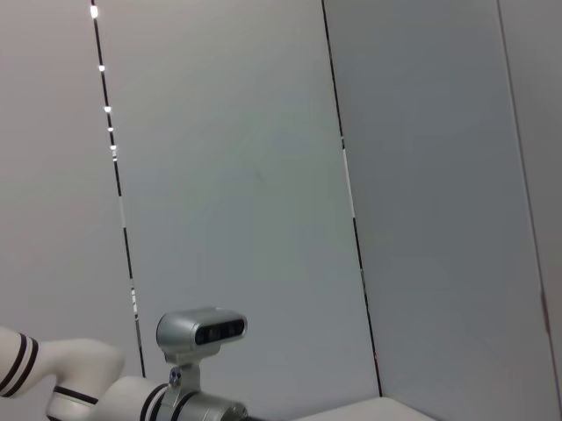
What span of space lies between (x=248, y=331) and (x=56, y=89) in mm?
511

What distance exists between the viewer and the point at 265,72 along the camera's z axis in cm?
97.2

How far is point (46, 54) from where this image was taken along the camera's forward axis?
860 millimetres

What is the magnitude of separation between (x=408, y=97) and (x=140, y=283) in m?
0.521

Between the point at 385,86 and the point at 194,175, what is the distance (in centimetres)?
35.3

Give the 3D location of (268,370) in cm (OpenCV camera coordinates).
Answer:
(-3.3, 28.0, 93.8)

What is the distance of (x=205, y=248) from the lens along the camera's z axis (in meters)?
0.918

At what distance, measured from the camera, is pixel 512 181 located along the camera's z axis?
2.047ft

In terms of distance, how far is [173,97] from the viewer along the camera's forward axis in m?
0.918

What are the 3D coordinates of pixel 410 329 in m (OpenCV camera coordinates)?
(0.201, 0.192, 0.870)

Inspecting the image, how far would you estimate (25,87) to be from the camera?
0.847 metres

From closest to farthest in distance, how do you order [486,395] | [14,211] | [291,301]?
[486,395] → [14,211] → [291,301]

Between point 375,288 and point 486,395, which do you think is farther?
point 375,288

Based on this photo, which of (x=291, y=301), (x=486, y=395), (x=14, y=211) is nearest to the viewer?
(x=486, y=395)

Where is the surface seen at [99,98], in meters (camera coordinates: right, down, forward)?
(-0.308, -0.186, 0.880)

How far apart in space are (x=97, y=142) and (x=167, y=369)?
391mm

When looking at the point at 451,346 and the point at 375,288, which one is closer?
the point at 451,346

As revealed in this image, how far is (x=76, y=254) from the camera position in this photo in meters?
0.854

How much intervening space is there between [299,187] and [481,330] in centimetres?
40.9

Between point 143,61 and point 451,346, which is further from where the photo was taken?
point 143,61

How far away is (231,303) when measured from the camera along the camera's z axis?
3.038 ft

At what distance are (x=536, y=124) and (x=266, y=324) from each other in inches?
21.98

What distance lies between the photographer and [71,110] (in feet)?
2.840
